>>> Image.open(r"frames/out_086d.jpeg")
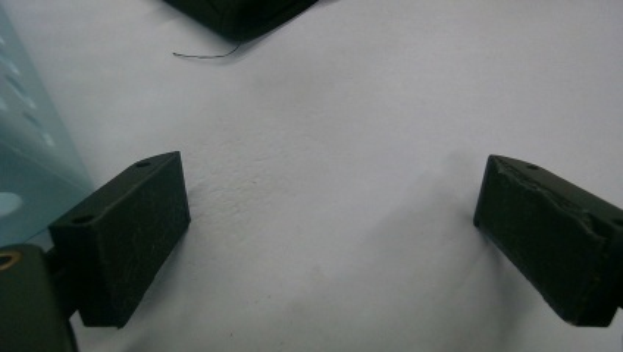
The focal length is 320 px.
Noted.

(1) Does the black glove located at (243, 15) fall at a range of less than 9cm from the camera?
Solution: No.
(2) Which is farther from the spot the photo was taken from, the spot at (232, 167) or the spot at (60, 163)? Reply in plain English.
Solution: The spot at (232, 167), I'd say.
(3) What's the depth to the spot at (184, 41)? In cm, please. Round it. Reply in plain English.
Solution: Somewhere near 13cm.
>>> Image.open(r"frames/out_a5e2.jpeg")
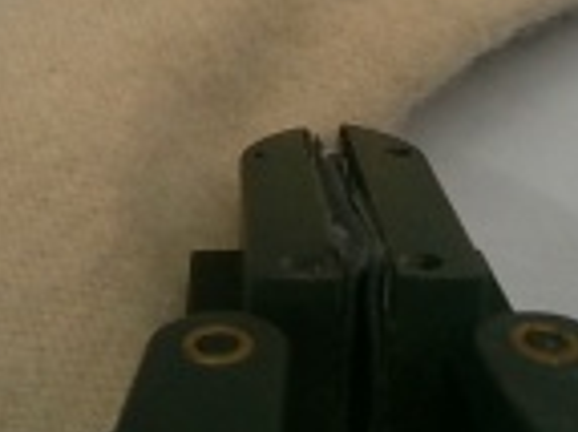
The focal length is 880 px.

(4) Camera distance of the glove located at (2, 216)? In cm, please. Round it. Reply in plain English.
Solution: Depth: 10cm.
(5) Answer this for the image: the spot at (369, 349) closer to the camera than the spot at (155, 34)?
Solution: Yes.
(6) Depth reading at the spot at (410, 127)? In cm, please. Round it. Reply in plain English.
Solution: Close to 11cm.
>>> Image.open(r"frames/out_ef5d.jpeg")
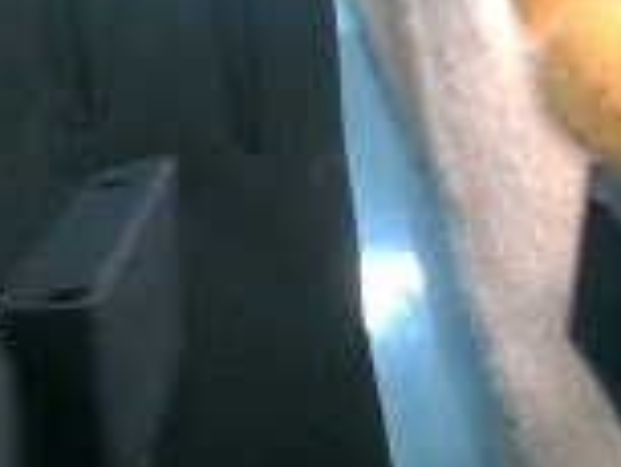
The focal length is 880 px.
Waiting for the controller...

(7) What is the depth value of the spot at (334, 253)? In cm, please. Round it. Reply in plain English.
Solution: Estimated at 14cm.
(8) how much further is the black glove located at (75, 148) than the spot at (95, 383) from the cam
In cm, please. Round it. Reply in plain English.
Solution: My estimate is 6cm.
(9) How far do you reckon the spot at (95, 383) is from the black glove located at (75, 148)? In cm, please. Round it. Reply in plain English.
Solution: Approximately 7cm.
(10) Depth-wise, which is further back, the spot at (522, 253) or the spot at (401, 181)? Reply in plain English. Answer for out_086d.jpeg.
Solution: The farther one is the spot at (401, 181).
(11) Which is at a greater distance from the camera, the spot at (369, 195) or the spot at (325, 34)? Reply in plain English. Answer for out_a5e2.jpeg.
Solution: The spot at (325, 34) is further.
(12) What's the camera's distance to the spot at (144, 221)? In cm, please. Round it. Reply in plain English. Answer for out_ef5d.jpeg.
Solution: Estimated at 9cm.
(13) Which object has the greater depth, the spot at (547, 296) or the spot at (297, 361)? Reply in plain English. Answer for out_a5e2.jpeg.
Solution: The spot at (547, 296) lies farther out.
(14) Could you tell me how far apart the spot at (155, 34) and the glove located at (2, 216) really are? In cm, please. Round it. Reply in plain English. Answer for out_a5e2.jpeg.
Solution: Just about 3cm.
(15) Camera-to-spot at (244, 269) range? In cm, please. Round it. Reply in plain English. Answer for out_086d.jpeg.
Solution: Depth: 9cm.
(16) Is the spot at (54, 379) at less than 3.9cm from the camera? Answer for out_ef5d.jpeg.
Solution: No.
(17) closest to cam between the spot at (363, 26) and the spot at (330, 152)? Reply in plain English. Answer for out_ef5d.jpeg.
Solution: It's the spot at (330, 152).
